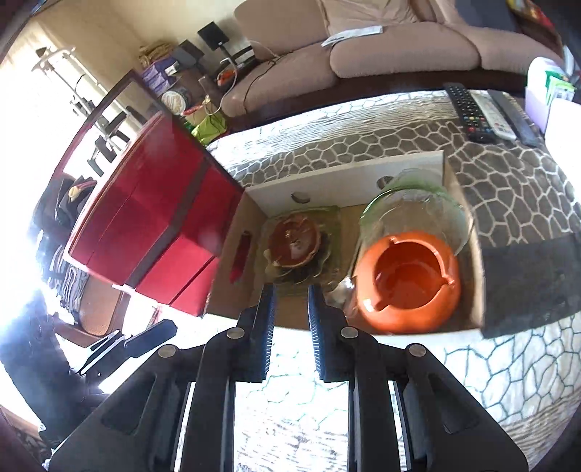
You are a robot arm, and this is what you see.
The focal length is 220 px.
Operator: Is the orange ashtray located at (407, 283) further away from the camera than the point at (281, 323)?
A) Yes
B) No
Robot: B) No
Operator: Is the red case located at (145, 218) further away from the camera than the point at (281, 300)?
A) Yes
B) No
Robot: B) No
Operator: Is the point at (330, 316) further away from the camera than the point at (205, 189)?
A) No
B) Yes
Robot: A) No
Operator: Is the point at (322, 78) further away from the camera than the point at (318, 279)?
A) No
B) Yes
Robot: B) Yes
